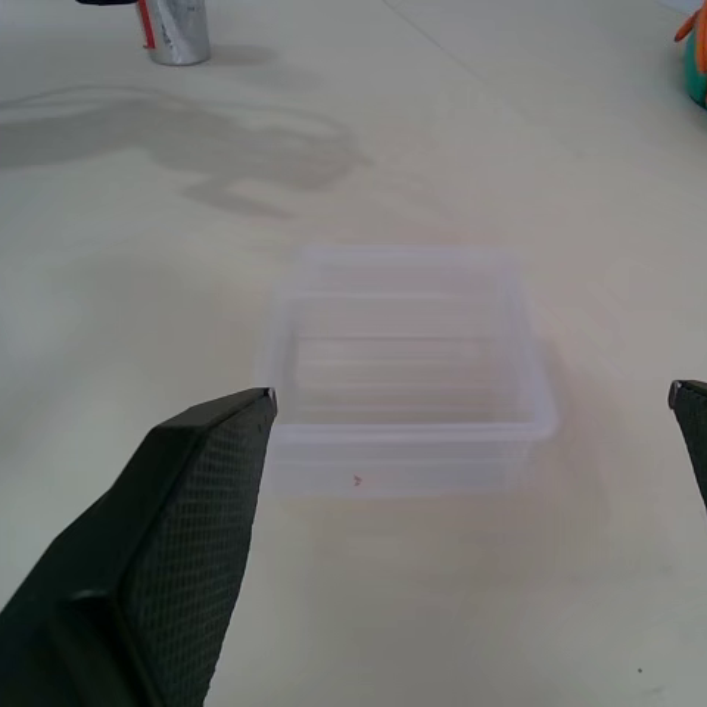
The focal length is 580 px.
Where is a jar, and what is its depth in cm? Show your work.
Pixel: (177, 28)
Edge pixels: (143, 33), (208, 33)
Apparent span = 208 − 143 = 65 px
Real span ≈ 4.9 cm
Depth = focal length × real span / apparent span = 580 × 4.9 / 65 = 43.7 cm
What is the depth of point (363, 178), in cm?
38.3
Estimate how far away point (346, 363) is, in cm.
26.4
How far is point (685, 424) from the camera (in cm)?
9.9
